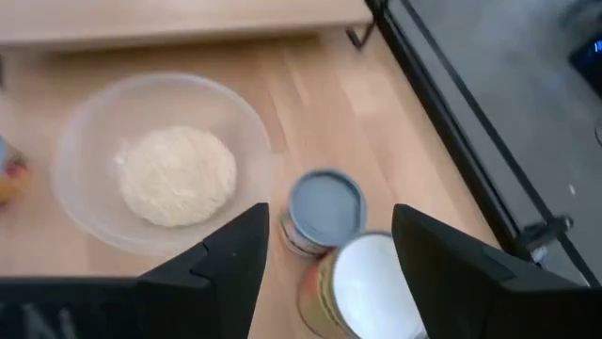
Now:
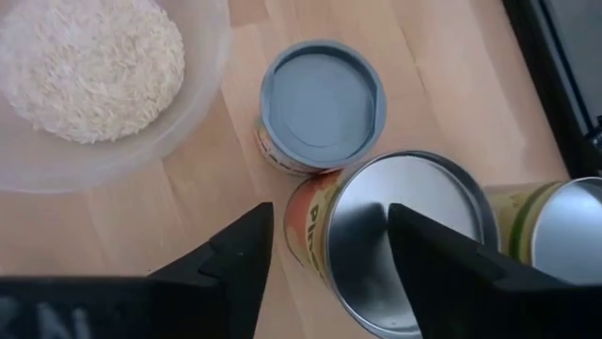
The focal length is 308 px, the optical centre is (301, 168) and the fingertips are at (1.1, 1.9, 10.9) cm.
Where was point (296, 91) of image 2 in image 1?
[311, 198]
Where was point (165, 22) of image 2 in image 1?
[226, 153]
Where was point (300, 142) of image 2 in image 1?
[312, 229]
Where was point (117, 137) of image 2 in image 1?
[189, 224]
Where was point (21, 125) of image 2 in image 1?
[130, 214]
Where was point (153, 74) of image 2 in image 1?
[216, 184]
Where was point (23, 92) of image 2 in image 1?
[134, 193]
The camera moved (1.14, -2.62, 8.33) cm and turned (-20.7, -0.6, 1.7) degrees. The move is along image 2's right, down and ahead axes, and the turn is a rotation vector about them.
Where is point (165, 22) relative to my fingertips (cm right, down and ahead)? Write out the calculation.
Match in image 1: (226, 153)
Lens distortion: small
Corrected for the turn = (226, 153) rotated by (20.7, 0.6, -1.7) degrees = (221, 37)
Parallax in x = 221 - 165 = 56 px
Pixels from centre = 221 - 301 = -80 px
Depth = (focal length * move right - pixels from centre * move ahead) / parallax = (308 * 1.14 - (-80) * 8.33) / 56 = (351.12 - (-666.4)) / 56 = 1017.52 / 56 = 18.2 cm
Right of the camera = (x - centre x) * depth / focal length = (165 - 301) * 18.2 / 308 = -8.0 cm
Down from the camera = (y - centre y) * depth / focal length = (22 - 168) * 18.2 / 308 = -8.6 cm
From the fingertips = (right, down, depth) - fingertips = (-8.0, -8.6, 18.2) - (1.1, 1.9, 10.9) = (-9.1, -10.5, 7.3) cm
Between the fingers? no
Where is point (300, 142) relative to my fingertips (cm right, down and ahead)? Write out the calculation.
Match in image 1: (312, 229)
Lens distortion: small
Corrected for the turn = (312, 229) rotated by (20.7, 0.6, -1.7) degrees = (315, 116)
Parallax in y = 116 - 142 = -26 px
Pixels from centre = 116 - 168 = -52 px
Depth = (focal length * move down - pixels from centre * move ahead) / parallax = (308 * (-2.62) - (-52) * 8.33) / (-26) = (-806.96 - (-433.16)) / (-26) = -373.8 / (-26) = 14.4 cm
Right of the camera = (x - centre x) * depth / focal length = (300 - 301) * 14.4 / 308 = 0.0 cm
Down from the camera = (y - centre y) * depth / focal length = (142 - 168) * 14.4 / 308 = -1.2 cm
From the fingertips = (right, down, depth) - fingertips = (0.0, -1.2, 14.4) - (1.1, 1.9, 10.9) = (-1.1, -3.1, 3.5) cm
Between the fingers? no
